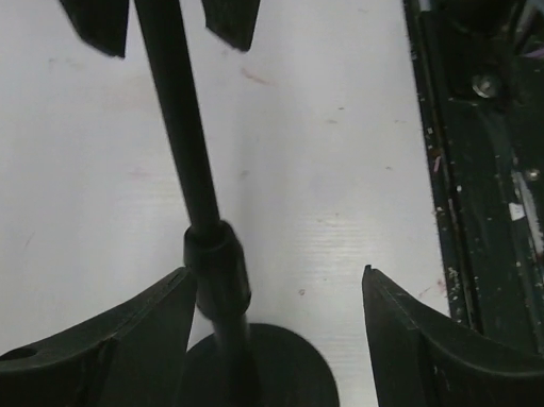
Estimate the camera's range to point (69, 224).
Approximately 12.5 in.

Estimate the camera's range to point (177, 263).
Approximately 12.3 in.

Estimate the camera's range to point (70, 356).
Approximately 2.9 in.

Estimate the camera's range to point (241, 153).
Approximately 13.9 in.

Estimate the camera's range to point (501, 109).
Approximately 15.6 in.

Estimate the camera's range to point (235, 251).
Approximately 6.4 in.

